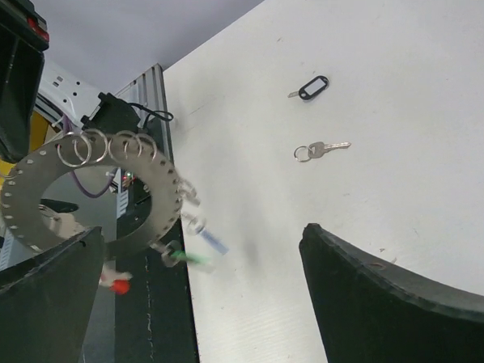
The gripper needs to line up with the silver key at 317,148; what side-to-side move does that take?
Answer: Right 149 mm.
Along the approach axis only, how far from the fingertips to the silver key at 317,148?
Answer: 255 mm.
